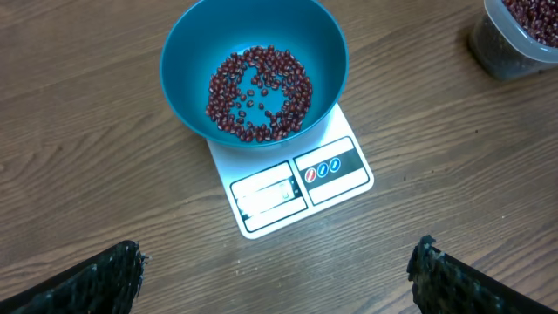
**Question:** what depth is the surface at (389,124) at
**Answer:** 33.7 centimetres

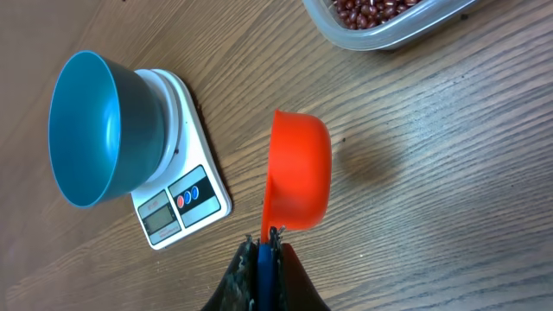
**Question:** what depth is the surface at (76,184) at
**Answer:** 33.2 centimetres

